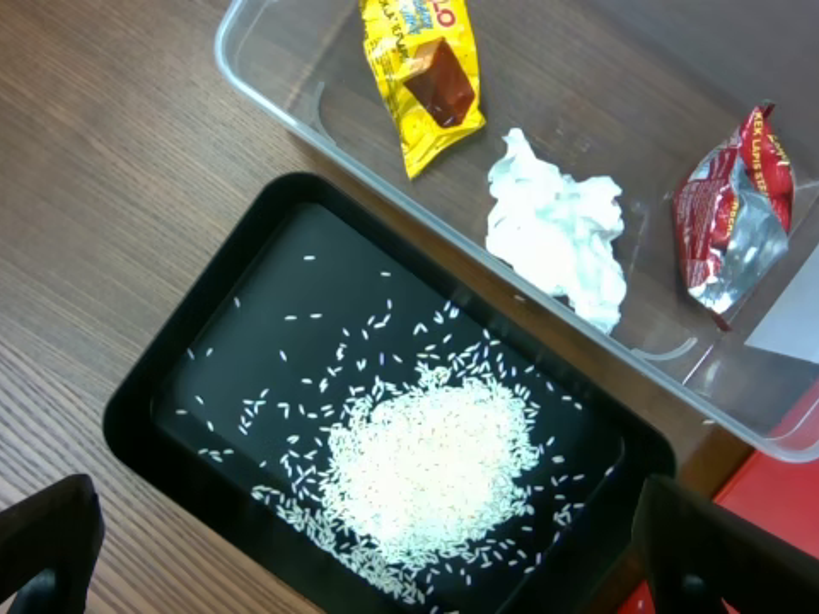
Operator: lateral offset of the yellow wrapper near (418, 34) from the end effector's fingertips. (in inches) Reply in plain English.
Robot: 0.9 in right to line up with the yellow wrapper near (418, 34).
Operator: How far apart sideways are the gripper tips and the black tray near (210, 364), and in what direction? (in inches) Tell me briefly.
Robot: 3.9 in left, approximately.
Operator: how much do we shift the wrist sideways to center the fingers on the white tissue
(in inches) Tell me briefly.
Robot: Looks like 3.8 in right.
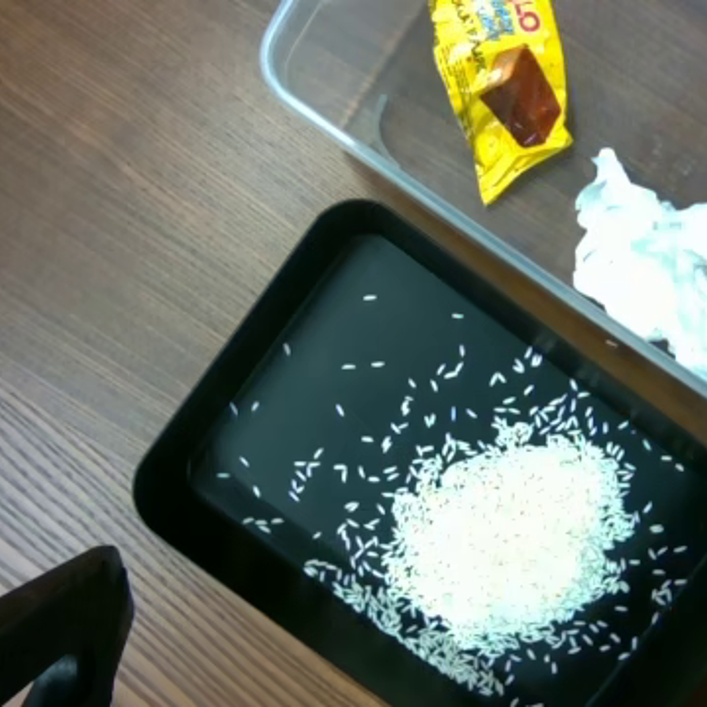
Operator: lateral offset of the black tray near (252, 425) from the end effector's fingertips. (in inches) Tell me briefly.
Robot: 3.9 in left to line up with the black tray.
Operator: How far apart sideways are the gripper tips and the yellow wrapper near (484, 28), and in what direction? (in inches) Tell me briefly.
Robot: 0.7 in right, approximately.
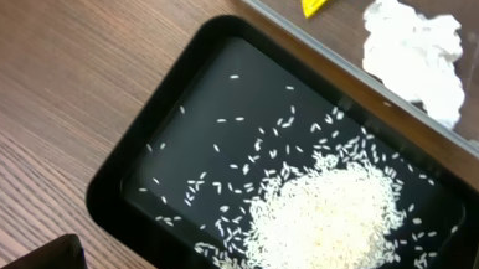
Operator: lateral offset of the black tray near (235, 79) from the end effector's fingertips. (in inches) Tell me briefly.
Robot: 1.6 in left to line up with the black tray.
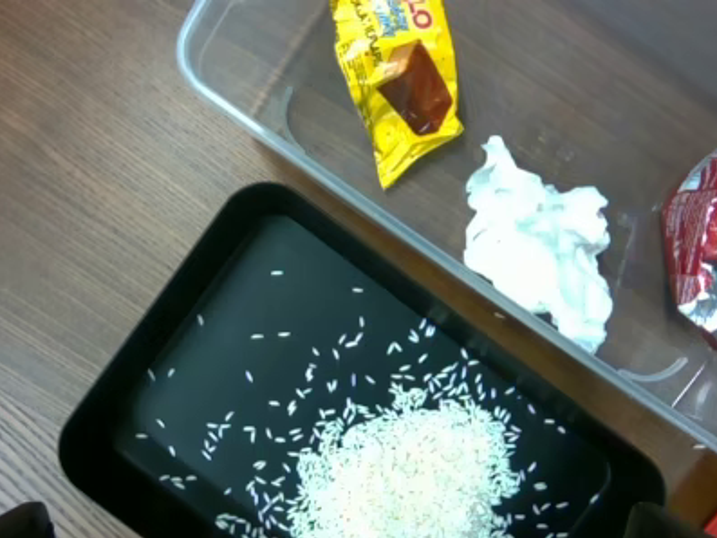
Operator: lateral offset of the white tissue from the end effector's fingertips. (in inches) Tell me briefly.
Robot: 3.8 in right to line up with the white tissue.
